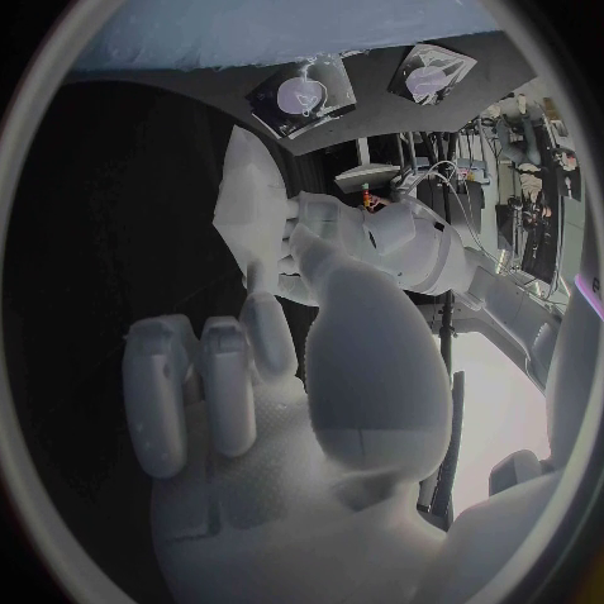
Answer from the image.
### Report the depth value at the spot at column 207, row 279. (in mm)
550

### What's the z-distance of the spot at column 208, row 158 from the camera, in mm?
518

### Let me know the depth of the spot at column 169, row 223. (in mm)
400

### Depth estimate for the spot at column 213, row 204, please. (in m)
0.562

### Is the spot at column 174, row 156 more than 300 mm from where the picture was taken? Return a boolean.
true

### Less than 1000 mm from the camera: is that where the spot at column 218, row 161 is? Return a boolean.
true

